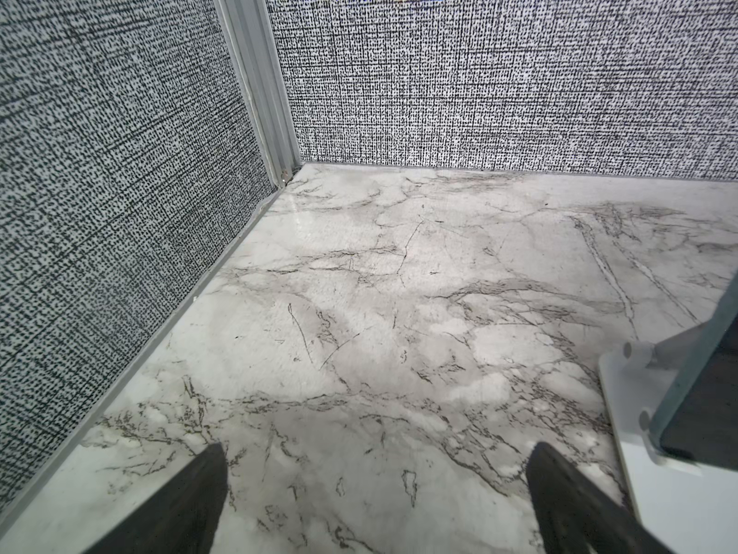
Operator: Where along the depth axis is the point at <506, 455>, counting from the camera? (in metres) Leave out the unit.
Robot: 0.170
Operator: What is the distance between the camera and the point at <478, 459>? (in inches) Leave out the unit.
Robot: 6.7
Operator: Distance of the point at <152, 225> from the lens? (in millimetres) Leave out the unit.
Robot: 314
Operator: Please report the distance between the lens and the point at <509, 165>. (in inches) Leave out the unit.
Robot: 16.6
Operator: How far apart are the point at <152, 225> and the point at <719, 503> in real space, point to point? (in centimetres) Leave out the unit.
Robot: 44.4
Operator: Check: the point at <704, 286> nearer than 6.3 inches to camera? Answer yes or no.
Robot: No.
